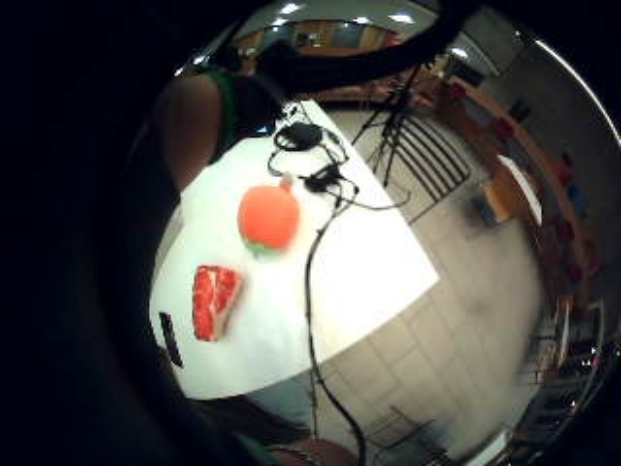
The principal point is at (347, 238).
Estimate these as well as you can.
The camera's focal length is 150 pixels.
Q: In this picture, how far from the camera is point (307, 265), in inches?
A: I'd say 10.6 in.
